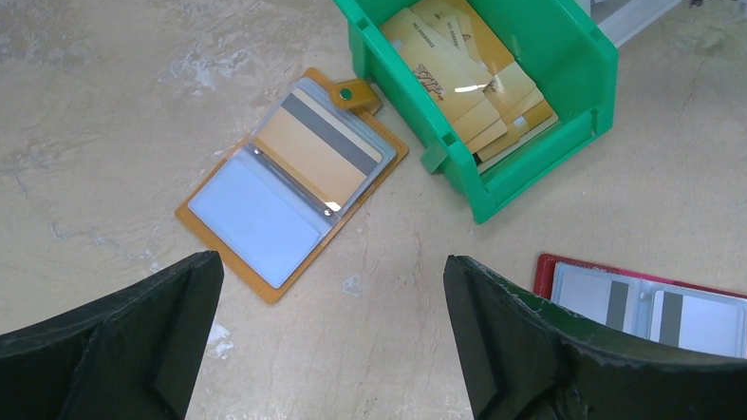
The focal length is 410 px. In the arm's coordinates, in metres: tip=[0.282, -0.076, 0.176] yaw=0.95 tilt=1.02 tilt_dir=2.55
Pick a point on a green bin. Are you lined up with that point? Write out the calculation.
Green bin: pixel (564, 51)
Going straight down, the gripper lands at: (350, 266)
Offset right in the picture ≈ 0.144 m
Offset up in the picture ≈ 0.139 m
Picture right, in the arm's axes = (cos(yaw), sin(yaw)) = (cos(0.95), sin(0.95)) = (0.582, 0.813)
Picture up, in the arm's axes = (-sin(yaw), cos(yaw)) = (-0.813, 0.582)
Move = offset right × picture right + offset up × picture up = 0.144 × (0.582, 0.813) + 0.139 × (-0.813, 0.582) = (-0.029, 0.198) m
New position = tip + move = (0.282, -0.076) + (-0.029, 0.198) = (0.253, 0.122) m
Length of the move = √((-0.029)² + 0.198²) = 0.200 m
Lined up (within 0.02 m)? 0.200 ≥ 0.02, so no
